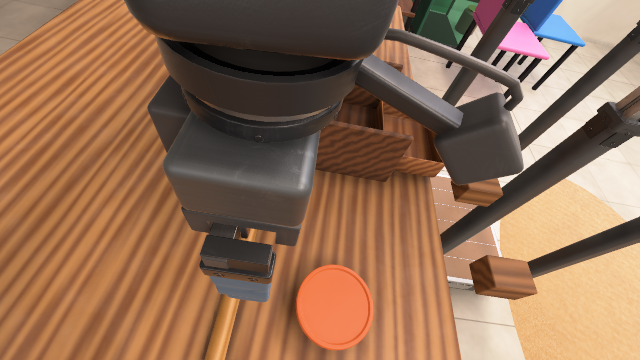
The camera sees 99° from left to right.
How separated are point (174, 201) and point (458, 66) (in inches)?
106.67

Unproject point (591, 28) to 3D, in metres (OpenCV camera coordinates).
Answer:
(3.196, -1.784, 3.214)

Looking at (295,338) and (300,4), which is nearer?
(300,4)

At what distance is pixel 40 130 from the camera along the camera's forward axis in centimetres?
48.9

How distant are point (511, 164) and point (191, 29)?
0.104 metres

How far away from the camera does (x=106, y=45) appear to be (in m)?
0.647

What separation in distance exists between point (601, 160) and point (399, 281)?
2.536 meters

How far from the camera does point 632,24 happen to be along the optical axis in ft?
10.305

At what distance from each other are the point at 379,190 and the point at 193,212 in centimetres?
46.4

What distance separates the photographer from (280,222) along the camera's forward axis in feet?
0.350

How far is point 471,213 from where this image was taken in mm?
774

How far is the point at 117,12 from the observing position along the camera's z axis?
0.729 meters

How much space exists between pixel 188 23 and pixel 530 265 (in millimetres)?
1309

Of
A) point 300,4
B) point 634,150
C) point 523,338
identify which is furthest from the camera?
point 634,150

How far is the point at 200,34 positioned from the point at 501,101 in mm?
97

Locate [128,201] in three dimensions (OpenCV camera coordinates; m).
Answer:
(-0.311, 0.035, 0.443)

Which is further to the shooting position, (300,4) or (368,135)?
(368,135)

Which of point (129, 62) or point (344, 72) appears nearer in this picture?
point (344, 72)

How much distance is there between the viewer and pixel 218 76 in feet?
0.234

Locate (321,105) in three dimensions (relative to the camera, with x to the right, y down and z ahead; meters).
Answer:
(0.000, -0.023, 0.085)

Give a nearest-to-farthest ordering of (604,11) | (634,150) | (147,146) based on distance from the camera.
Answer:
(147,146), (634,150), (604,11)

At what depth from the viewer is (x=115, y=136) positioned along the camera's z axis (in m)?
0.509

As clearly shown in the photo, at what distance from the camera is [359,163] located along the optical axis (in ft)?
1.680
